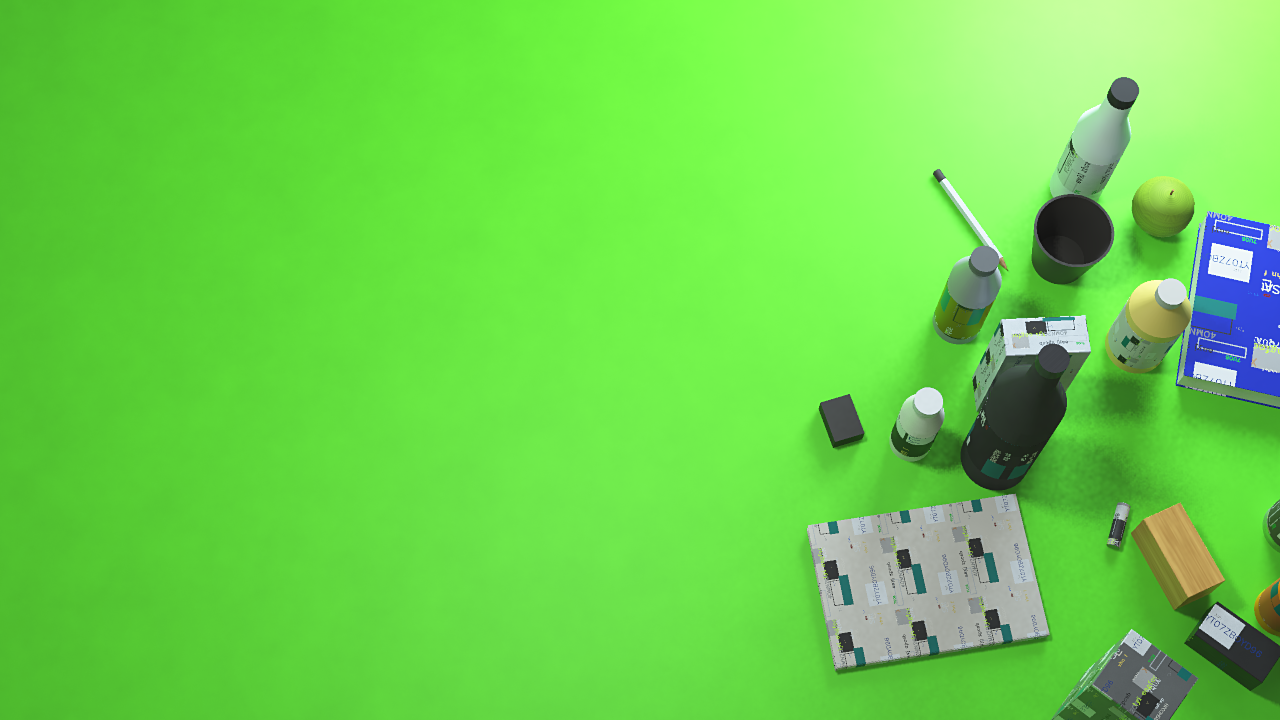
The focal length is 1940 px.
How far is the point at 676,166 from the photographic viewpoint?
2257 mm

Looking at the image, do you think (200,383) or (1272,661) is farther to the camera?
(200,383)

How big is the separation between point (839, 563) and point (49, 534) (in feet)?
2.779

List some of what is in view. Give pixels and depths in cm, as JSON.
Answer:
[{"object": "block", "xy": [841, 420], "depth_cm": 212.5}]

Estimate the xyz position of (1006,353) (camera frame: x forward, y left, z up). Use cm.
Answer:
(199.6, -37.6, 0.7)

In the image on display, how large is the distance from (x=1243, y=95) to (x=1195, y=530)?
57.0 centimetres

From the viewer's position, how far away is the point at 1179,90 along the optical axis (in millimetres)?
2305

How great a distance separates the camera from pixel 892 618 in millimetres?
2055

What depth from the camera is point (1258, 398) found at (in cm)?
215.4

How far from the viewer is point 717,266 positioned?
7.258 feet

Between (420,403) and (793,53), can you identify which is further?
(793,53)

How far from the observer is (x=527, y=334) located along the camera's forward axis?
7.146 ft

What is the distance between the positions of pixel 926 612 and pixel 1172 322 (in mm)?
404

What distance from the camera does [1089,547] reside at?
6.889ft

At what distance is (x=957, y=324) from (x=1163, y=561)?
13.15 inches

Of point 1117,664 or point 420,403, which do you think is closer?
point 1117,664

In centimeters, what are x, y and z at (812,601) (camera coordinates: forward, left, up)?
(207.3, -18.4, -25.8)

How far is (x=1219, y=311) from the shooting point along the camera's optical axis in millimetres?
2167
